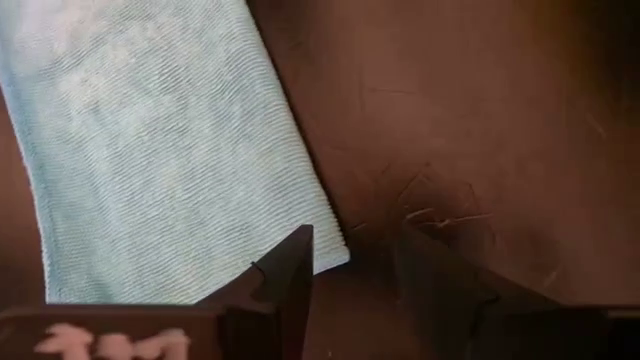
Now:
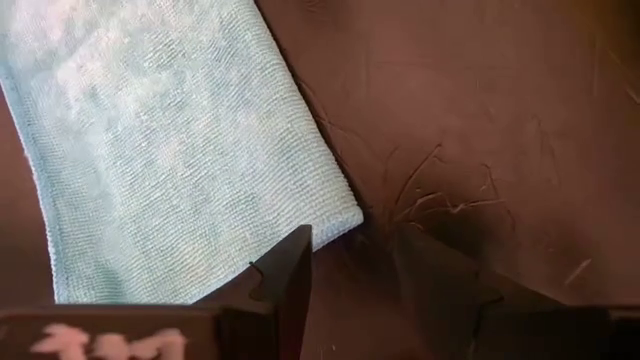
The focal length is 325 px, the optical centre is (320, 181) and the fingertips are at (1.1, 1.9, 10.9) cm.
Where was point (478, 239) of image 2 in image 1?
[462, 251]
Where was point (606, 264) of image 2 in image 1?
[579, 269]
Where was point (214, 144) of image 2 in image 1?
[213, 171]
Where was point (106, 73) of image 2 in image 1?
[110, 90]
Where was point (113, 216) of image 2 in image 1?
[108, 230]
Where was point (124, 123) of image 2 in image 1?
[125, 141]
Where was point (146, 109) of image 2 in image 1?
[148, 130]
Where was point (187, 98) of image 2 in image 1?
[189, 124]
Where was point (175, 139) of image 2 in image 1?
[175, 162]
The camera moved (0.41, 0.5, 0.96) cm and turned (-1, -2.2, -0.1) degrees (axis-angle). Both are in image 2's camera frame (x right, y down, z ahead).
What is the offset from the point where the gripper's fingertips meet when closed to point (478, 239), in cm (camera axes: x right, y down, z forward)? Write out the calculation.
Match in image 1: (462, 251)
Lens distortion: small
Without the rotation = (462, 251) rotated by (1, 2.2, 0.1) degrees = (476, 247)
Disparity in y = 247 - 239 = 8 px, too small to triangulate
Depth by eye ≈ 11.8 cm
Right of the camera = (x - centre x) * depth / focal length = (478 - 320) * 11.8 / 325 = 5.7 cm
Down from the camera = (y - centre y) * depth / focal length = (239 - 181) * 11.8 / 325 = 2.1 cm
Offset = (right, down, depth) - fingertips = (5.7, 2.1, 11.8) - (1.1, 1.9, 10.9) = (4.6, 0.2, 0.9) cm
Is that point where the fingertips would close? maybe
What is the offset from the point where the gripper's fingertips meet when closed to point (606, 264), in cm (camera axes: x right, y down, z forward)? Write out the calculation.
Match in image 1: (579, 269)
Lens distortion: small
Without the rotation = (579, 269) rotated by (1, 2.2, 0.1) degrees = (599, 266)
Disparity in x = 599 - 606 = -7 px, too small to triangulate
Depth by eye ≈ 10.6 cm
Right of the camera = (x - centre x) * depth / focal length = (606 - 320) * 10.6 / 325 = 9.3 cm
Down from the camera = (y - centre y) * depth / focal length = (264 - 181) * 10.6 / 325 = 2.7 cm
Offset = (right, down, depth) - fingertips = (9.3, 2.7, 10.6) - (1.1, 1.9, 10.9) = (8.2, 0.8, -0.3) cm
Is that point where the fingertips would close? no
